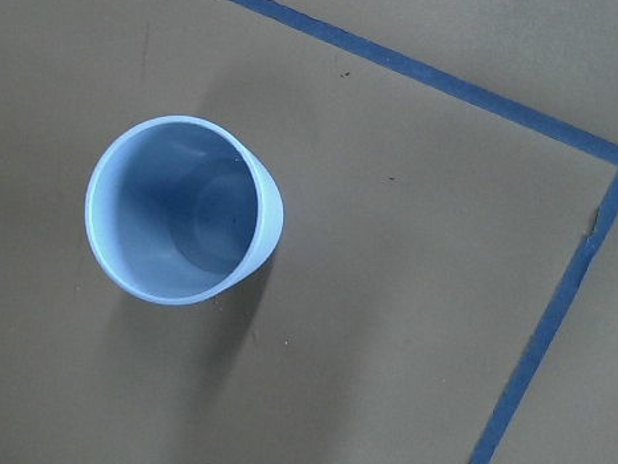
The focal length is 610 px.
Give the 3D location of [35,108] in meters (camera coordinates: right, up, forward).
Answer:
(-0.169, 0.076, 0.374)

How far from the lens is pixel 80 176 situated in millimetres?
369

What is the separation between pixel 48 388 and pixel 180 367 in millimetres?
86

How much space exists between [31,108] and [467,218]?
269 mm

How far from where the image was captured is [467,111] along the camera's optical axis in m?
0.338

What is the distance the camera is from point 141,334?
0.362 meters

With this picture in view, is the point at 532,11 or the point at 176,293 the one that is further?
the point at 532,11

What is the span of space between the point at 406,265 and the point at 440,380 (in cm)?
6.6

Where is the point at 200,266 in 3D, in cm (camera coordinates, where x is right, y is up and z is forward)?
(-5.9, -1.9, 33.3)

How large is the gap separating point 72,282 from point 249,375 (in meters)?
0.122

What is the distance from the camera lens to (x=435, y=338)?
339 millimetres

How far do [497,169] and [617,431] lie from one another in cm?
15.0

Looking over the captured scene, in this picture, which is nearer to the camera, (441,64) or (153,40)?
(441,64)

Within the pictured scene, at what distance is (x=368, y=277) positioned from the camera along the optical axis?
0.344 meters

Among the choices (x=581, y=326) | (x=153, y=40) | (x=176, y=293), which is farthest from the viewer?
(x=153, y=40)

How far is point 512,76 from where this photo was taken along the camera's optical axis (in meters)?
0.335

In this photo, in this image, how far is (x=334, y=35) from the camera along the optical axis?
1.145 ft

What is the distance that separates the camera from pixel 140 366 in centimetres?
36.2

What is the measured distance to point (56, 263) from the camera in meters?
0.370

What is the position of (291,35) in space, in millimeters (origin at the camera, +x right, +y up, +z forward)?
(-10, 113, 352)

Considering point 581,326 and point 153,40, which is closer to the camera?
point 581,326

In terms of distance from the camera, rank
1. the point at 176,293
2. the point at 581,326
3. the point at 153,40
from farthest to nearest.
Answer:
the point at 153,40 → the point at 581,326 → the point at 176,293
